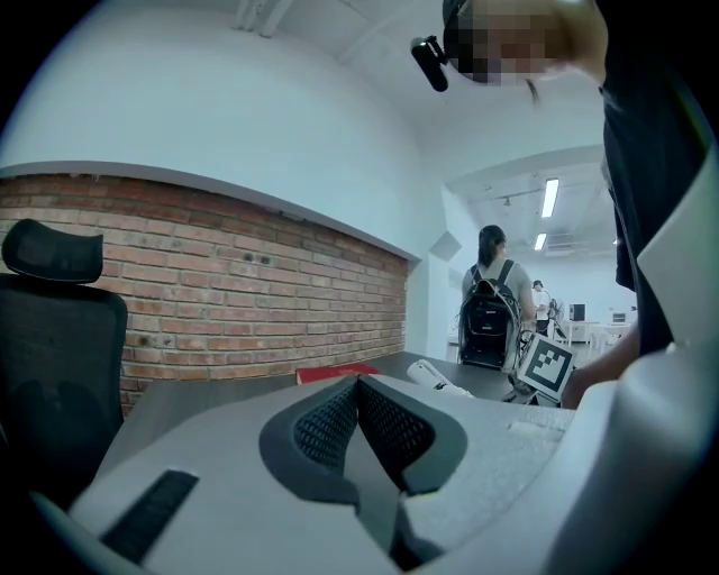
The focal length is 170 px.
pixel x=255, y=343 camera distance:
633 millimeters
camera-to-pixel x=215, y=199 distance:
526 millimeters
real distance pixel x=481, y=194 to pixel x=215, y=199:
3552 millimeters
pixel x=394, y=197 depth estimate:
1072 millimeters
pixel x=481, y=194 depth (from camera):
2361 millimeters
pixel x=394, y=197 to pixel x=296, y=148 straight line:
705 millimeters
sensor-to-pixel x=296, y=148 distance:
615 millimeters
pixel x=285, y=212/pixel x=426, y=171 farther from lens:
Pixel x=426, y=171
